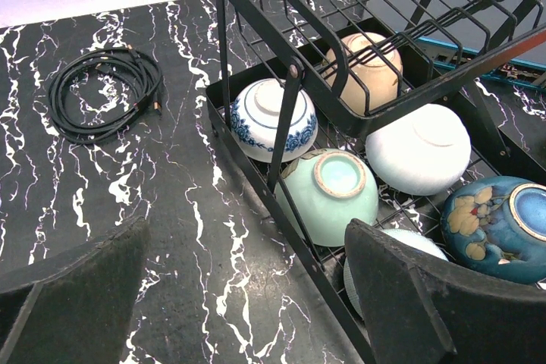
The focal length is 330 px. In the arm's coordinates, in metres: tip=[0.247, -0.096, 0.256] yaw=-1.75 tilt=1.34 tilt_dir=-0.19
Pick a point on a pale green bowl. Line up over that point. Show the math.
Pale green bowl: pixel (327, 177)
Going straight down, the gripper lands at: (243, 297)
Offset right in the image ≈ 0.085 m
Offset up in the image ≈ 0.106 m
Image right, in the arm's axes = (cos(yaw), sin(yaw)) = (cos(-1.75), sin(-1.75)) = (-0.178, -0.984)
Image up, in the arm's axes = (-sin(yaw), cos(yaw)) = (0.984, -0.178)
Move = offset right · image right + offset up · image up = 0.085 · (-0.178, -0.984) + 0.106 · (0.984, -0.178) = (0.089, -0.103) m
New position = tip + move = (0.247, -0.096) + (0.089, -0.103) = (0.336, -0.199) m
Length of the move = √(0.089² + (-0.103)²) = 0.136 m
Lined up to begin with (within 0.02 m)? 0.136 ≥ 0.02, so no
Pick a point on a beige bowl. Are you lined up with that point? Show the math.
Beige bowl: pixel (377, 76)
Going straight down, the gripper lands at: (243, 297)
Offset right in the image ≈ 0.161 m
Offset up in the image ≈ 0.247 m
Image right, in the arm's axes = (cos(yaw), sin(yaw)) = (cos(-1.75), sin(-1.75)) = (-0.178, -0.984)
Image up, in the arm's axes = (-sin(yaw), cos(yaw)) = (0.984, -0.178)
Move = offset right · image right + offset up · image up = 0.161 · (-0.178, -0.984) + 0.247 · (0.984, -0.178) = (0.214, -0.202) m
New position = tip + move = (0.247, -0.096) + (0.214, -0.202) = (0.461, -0.298) m
Length of the move = √(0.214² + (-0.202)²) = 0.294 m
Lined up (within 0.02 m)? 0.294 ≥ 0.02, so no
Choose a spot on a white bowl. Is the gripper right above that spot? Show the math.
White bowl: pixel (256, 105)
Going straight down, the gripper lands at: (243, 297)
Offset right in the image ≈ 0.013 m
Offset up in the image ≈ 0.203 m
Image right, in the arm's axes = (cos(yaw), sin(yaw)) = (cos(-1.75), sin(-1.75)) = (-0.178, -0.984)
Image up, in the arm's axes = (-sin(yaw), cos(yaw)) = (0.984, -0.178)
Move = offset right · image right + offset up · image up = 0.013 · (-0.178, -0.984) + 0.203 · (0.984, -0.178) = (0.197, -0.049) m
New position = tip + move = (0.247, -0.096) + (0.197, -0.049) = (0.444, -0.145) m
Length of the move = √(0.197² + (-0.049)²) = 0.203 m
Lined up (within 0.02 m)? 0.203 ≥ 0.02, so no
